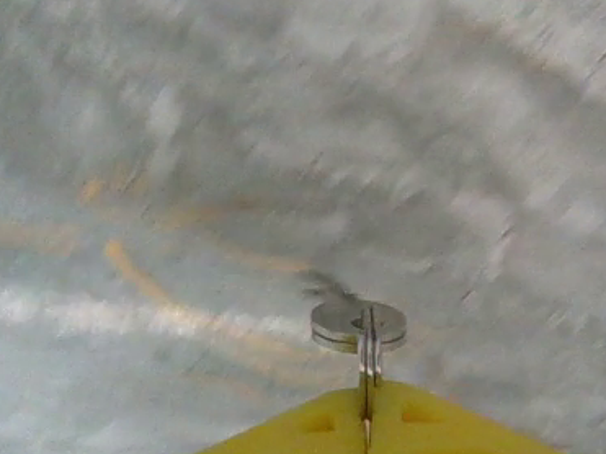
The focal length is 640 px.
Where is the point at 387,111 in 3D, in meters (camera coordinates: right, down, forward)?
(0.015, -0.020, 0.111)

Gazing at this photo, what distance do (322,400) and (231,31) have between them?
6.1 cm

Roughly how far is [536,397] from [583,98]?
63 mm

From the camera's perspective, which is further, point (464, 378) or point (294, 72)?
point (464, 378)

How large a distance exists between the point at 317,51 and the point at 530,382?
0.080 meters

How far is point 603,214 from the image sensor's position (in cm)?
11.7

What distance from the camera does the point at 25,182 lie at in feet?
0.385

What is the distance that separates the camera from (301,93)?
0.361 feet

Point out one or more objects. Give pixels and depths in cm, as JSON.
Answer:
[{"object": "key", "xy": [360, 325], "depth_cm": 11.7}]

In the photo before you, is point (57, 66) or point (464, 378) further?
point (464, 378)

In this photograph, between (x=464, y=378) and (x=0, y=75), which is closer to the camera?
(x=0, y=75)

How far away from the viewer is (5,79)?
11.0 centimetres

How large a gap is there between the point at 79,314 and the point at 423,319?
0.066 metres

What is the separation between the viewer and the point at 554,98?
109mm

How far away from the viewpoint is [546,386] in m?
0.131

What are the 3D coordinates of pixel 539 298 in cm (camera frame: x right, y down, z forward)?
(4.7, 1.4, 12.4)

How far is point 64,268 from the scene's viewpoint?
4.86 inches

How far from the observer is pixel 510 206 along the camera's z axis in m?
0.117
